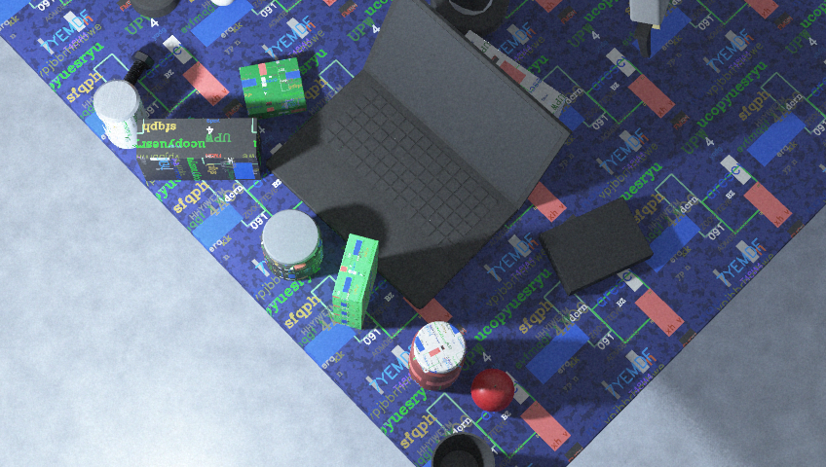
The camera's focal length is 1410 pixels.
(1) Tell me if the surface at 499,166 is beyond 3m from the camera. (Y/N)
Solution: N.
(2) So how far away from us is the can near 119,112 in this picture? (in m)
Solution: 2.01m.
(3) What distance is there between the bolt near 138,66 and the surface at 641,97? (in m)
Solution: 0.77m.
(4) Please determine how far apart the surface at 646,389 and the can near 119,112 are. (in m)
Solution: 1.44m.
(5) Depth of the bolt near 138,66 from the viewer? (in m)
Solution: 2.14m.
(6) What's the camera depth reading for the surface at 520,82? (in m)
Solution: 2.09m.
